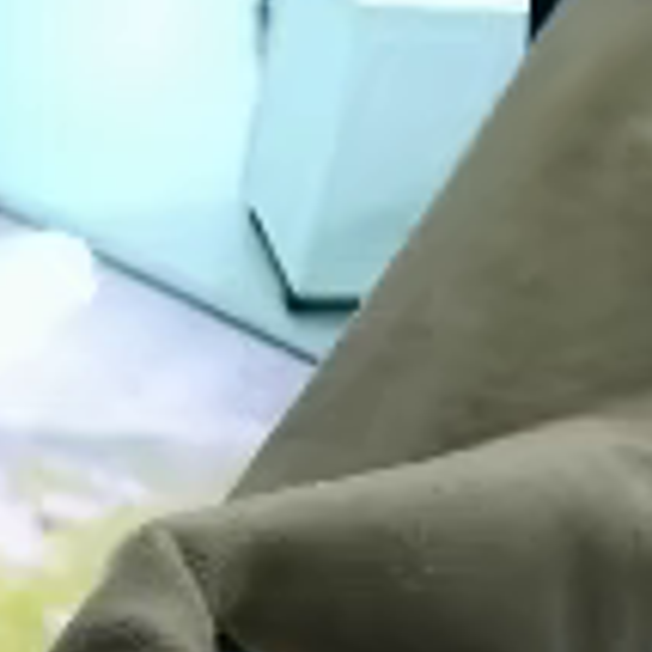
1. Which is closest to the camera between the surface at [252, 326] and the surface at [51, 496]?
Pretty sure it's the surface at [51, 496].
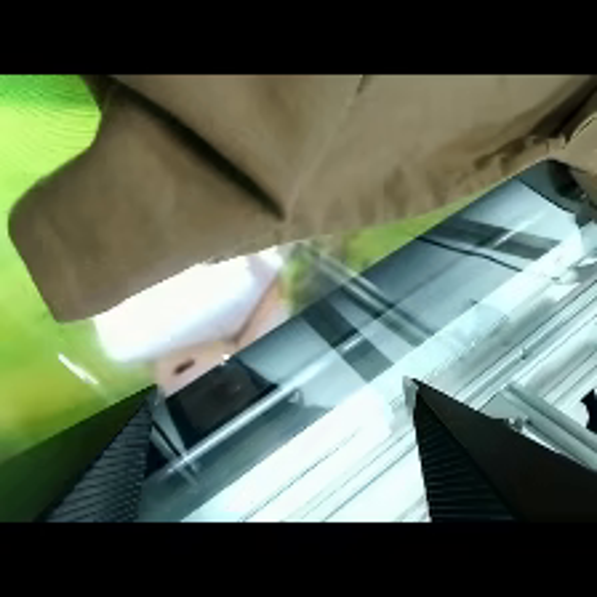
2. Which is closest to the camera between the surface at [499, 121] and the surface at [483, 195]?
Pretty sure it's the surface at [499, 121].
